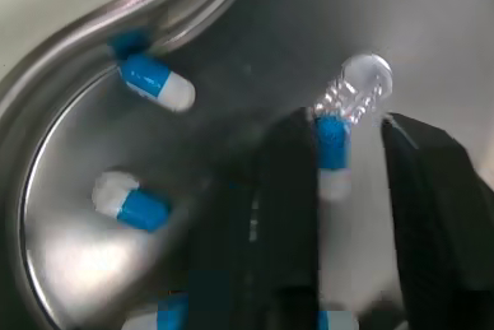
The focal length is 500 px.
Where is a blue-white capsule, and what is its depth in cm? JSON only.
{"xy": [120, 198], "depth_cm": 11.6}
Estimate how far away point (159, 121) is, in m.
0.12
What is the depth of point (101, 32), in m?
0.11
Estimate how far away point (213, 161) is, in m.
0.13
